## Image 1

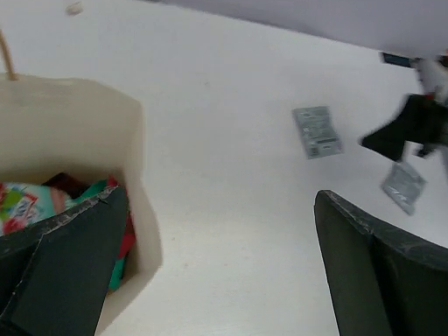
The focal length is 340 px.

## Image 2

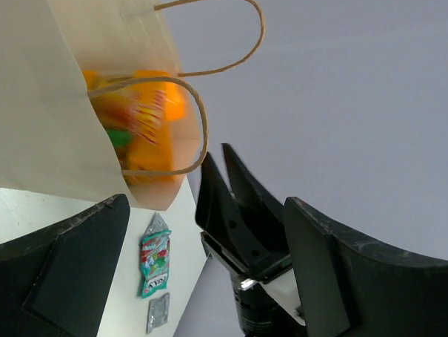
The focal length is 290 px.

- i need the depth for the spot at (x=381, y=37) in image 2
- 60.7 centimeters.
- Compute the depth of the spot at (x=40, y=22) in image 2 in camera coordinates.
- 21.9 centimeters.
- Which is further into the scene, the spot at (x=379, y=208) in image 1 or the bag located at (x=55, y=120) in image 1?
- The spot at (x=379, y=208) in image 1.
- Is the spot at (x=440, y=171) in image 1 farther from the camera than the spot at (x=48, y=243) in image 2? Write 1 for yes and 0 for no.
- 1
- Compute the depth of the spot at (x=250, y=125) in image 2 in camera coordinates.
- 81.8 centimeters.
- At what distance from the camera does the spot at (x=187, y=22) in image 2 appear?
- 70.7 centimeters.
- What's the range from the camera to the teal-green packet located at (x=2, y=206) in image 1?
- 35.6 centimeters.
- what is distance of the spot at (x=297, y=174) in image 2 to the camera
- 86.4 centimeters.
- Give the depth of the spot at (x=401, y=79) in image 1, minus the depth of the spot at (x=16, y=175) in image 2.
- 47.1 centimeters.
